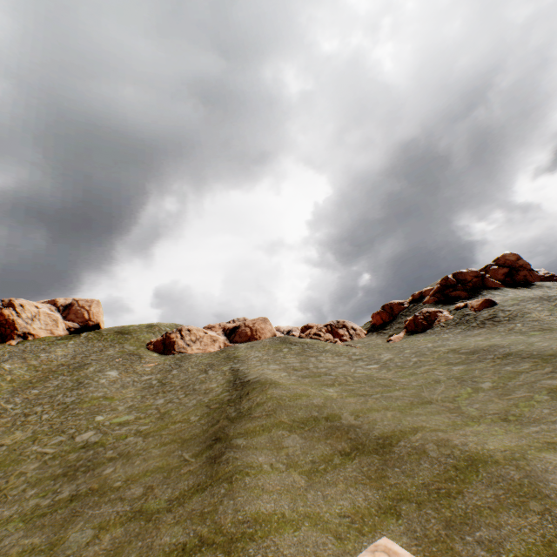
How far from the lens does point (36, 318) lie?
63125 millimetres

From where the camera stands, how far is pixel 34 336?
60281 mm

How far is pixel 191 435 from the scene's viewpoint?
1711 cm

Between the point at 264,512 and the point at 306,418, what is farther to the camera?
the point at 306,418

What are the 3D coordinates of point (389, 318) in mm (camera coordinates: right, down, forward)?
(21790, 7947, 54688)

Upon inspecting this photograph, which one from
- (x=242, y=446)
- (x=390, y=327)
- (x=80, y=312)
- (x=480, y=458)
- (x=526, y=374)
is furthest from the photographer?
(x=80, y=312)

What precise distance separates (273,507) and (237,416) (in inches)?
356

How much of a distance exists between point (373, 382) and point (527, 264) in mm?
47691

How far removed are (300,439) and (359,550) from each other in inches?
247

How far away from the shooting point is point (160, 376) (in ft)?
118

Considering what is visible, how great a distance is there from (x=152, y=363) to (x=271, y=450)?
36.7 m

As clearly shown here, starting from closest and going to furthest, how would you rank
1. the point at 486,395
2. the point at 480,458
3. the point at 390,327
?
the point at 480,458 < the point at 486,395 < the point at 390,327

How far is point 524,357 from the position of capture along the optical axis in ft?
62.6

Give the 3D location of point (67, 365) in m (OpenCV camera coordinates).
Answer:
(-32.63, 13.39, 43.06)

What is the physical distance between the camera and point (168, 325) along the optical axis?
251 ft

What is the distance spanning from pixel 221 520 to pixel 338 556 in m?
3.75

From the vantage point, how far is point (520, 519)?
7133 millimetres

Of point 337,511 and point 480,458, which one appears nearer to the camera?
point 337,511

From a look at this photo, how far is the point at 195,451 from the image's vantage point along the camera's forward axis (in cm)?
1469

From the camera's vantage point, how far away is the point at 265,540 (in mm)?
7641

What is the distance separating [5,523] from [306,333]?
3982cm

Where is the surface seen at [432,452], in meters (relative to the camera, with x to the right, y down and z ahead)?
(5.83, 6.63, 10.58)

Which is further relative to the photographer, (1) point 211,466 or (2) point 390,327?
(2) point 390,327
